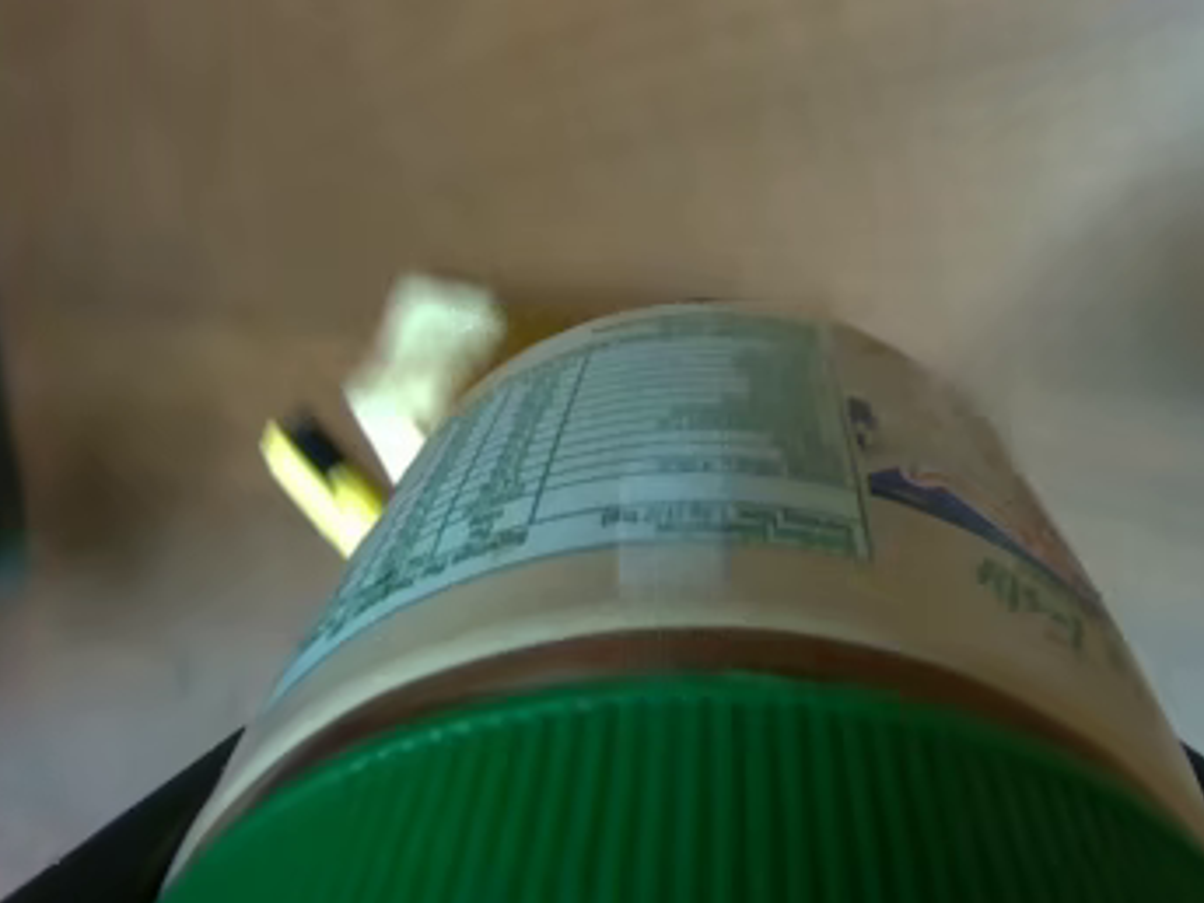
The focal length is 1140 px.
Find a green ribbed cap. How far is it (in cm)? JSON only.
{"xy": [775, 841], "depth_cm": 5.6}
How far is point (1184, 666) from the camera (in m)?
0.286
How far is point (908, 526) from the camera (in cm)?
7.9
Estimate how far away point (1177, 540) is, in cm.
28.2
